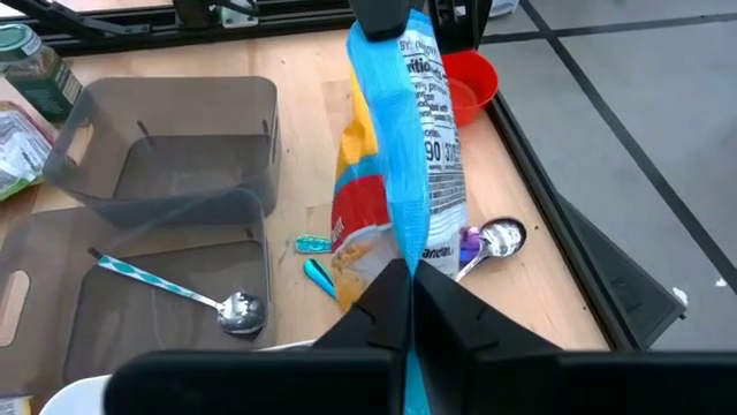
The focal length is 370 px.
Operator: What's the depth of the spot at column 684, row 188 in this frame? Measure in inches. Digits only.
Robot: 60.3
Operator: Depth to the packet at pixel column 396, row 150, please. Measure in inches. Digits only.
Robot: 4.2
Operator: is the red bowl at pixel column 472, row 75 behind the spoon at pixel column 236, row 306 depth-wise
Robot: Yes.
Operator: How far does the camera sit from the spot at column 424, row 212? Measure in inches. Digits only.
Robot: 4.1
